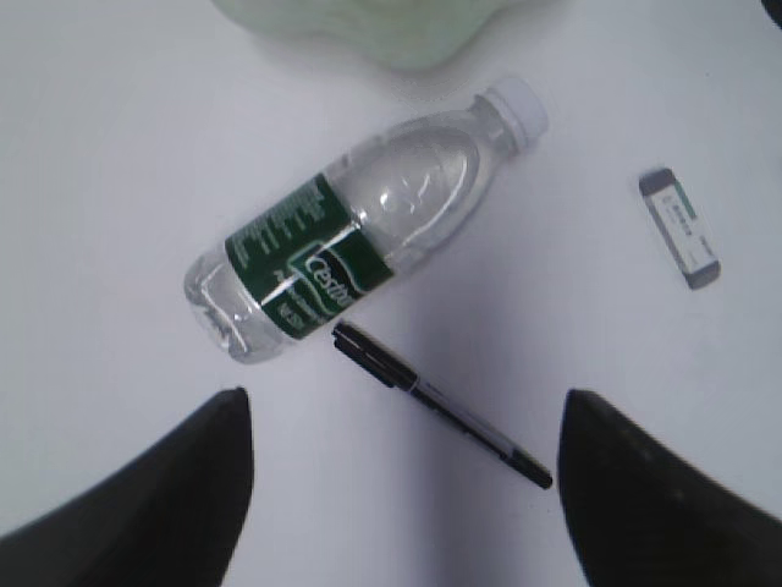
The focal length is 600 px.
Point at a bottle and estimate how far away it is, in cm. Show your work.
Location: (362, 223)
Endpoints: (209, 332), (537, 99)
Span in the image = sqrt((537 - 209)^2 + (332 - 99)^2) = 402 px
True span ≈ 17.5 cm
Distance from the camera = focal length * true span / span in the image = 600 * 17.5 / 402 = 26.1 cm
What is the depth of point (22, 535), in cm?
7.1
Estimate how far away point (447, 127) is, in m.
0.255
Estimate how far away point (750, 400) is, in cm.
31.9
